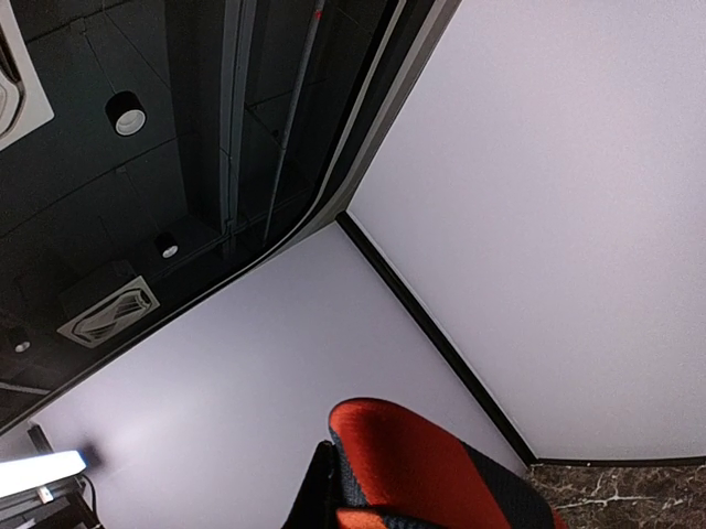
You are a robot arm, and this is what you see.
The distance from the camera to the surface at column 321, row 95 is 318.2 cm.
Of the surface at column 129, row 505 and the surface at column 278, row 166, the one sitting further away is the surface at column 278, row 166.
The distance between the lens and the surface at column 467, row 379 is 99.5 cm.
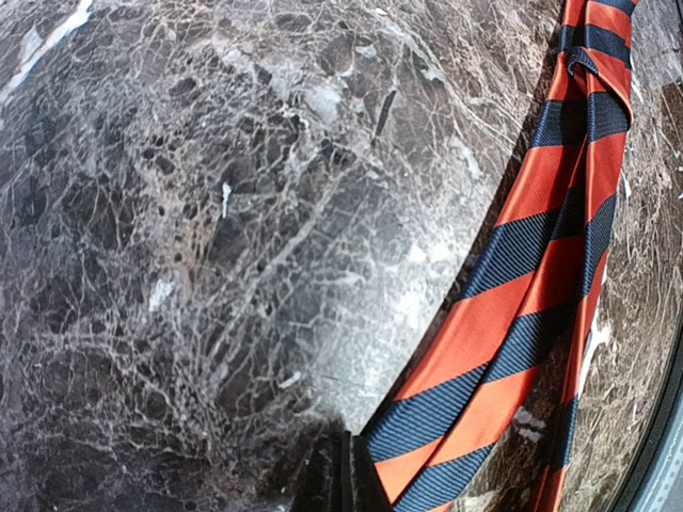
The distance from the camera to the surface at column 453, row 85 is 11.1 cm.
Of the surface at column 462, row 64 and the surface at column 196, row 481, the one sitting further away is the surface at column 462, row 64.
The distance between the lens and the surface at column 443, row 229 is 10.7 cm.
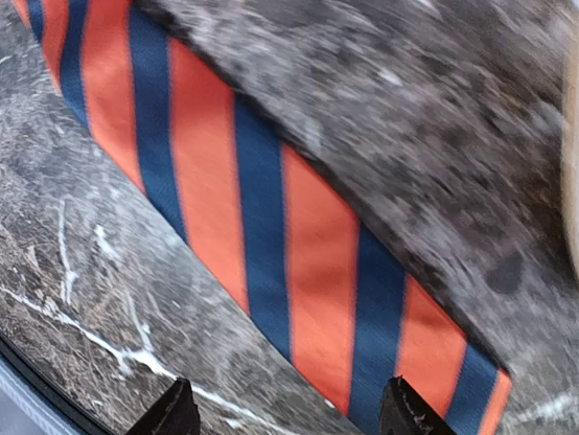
The distance from the camera to the surface at column 223, row 160 is 12.3 cm.
Of the surface at column 158, row 71 and the surface at column 168, row 255, the one sitting further away is the surface at column 168, row 255.
The distance between the lens and the surface at column 410, row 28 is 9.8 cm.
